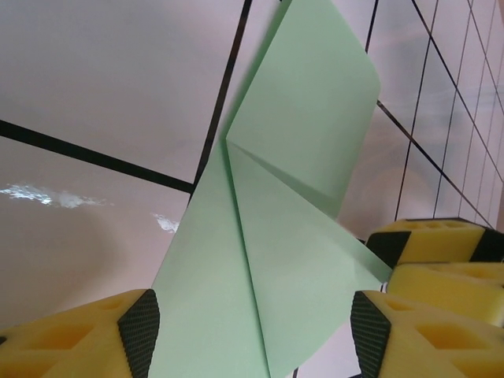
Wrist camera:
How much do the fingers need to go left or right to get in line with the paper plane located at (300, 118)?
Right by 24 millimetres
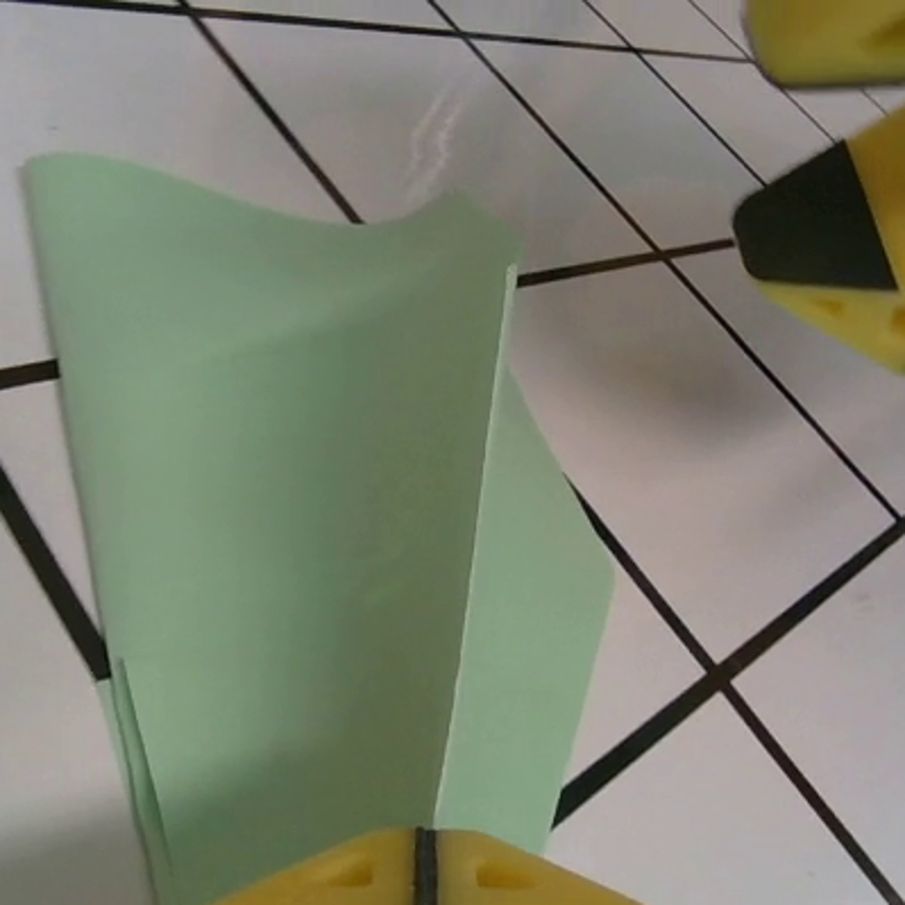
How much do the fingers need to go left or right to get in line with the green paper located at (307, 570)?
Left by 18 millimetres
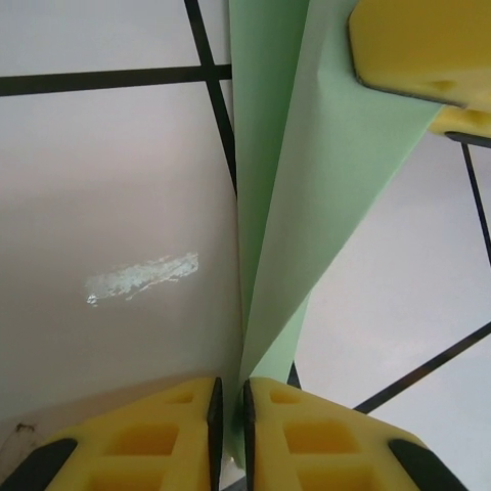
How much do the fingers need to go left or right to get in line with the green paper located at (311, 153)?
Right by 16 millimetres
